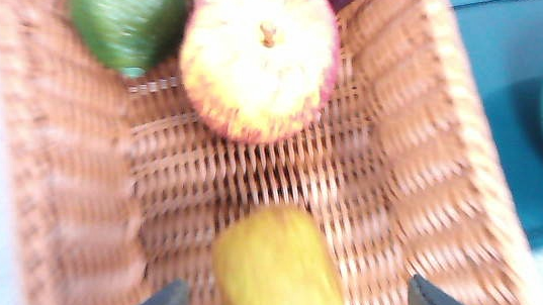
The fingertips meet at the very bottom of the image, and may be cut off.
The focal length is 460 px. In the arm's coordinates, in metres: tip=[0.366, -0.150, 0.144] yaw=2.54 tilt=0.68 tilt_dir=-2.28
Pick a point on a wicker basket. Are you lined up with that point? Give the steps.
Wicker basket: at (126, 190)
Going straight down, the gripper lands at: (289, 303)
Error right in the image ≈ -0.079 m
Error up in the image ≈ 0.056 m
Image right, in the arm's axes = (cos(yaw), sin(yaw)) = (cos(2.54), sin(2.54)) = (-0.824, 0.566)
Image up, in the arm's axes = (-sin(yaw), cos(yaw)) = (-0.566, -0.824)
Move = error right × image right + error up × image up = -0.079 × (-0.824, 0.566) + 0.056 × (-0.566, -0.824) = (0.033, -0.091) m
Goal = tip + move = (0.366, -0.150) + (0.033, -0.091) = (0.399, -0.241) m
Length of the move = √(0.033² + (-0.091)²) = 0.097 m
Lined up (within 0.02 m)? 0.097 ≥ 0.02, so no
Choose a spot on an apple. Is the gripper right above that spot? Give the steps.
Apple: at (259, 54)
Going straight down, the gripper lands at: (289, 303)
Error right in the image ≈ -0.014 m
Error up in the image ≈ 0.095 m
Image right, in the arm's axes = (cos(yaw), sin(yaw)) = (cos(2.54), sin(2.54)) = (-0.824, 0.566)
Image up, in the arm's axes = (-sin(yaw), cos(yaw)) = (-0.566, -0.824)
Move = error right × image right + error up × image up = -0.014 × (-0.824, 0.566) + 0.095 × (-0.566, -0.824) = (-0.042, -0.086) m
Goal = tip + move = (0.366, -0.150) + (-0.042, -0.086) = (0.324, -0.236) m
Length of the move = √((-0.042)² + (-0.086)²) = 0.096 m
Lined up (within 0.02 m)? 0.096 ≥ 0.02, so no
